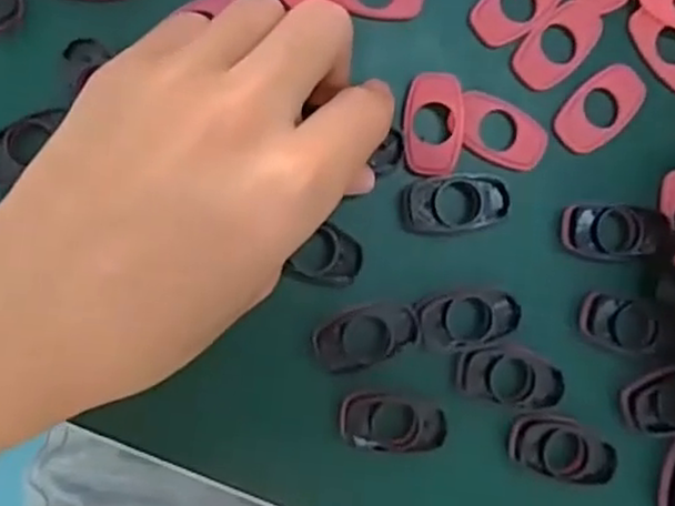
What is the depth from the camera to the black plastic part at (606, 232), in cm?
26.0
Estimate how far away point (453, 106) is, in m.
0.252
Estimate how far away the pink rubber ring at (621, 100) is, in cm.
26.3
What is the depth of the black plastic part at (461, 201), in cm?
25.4
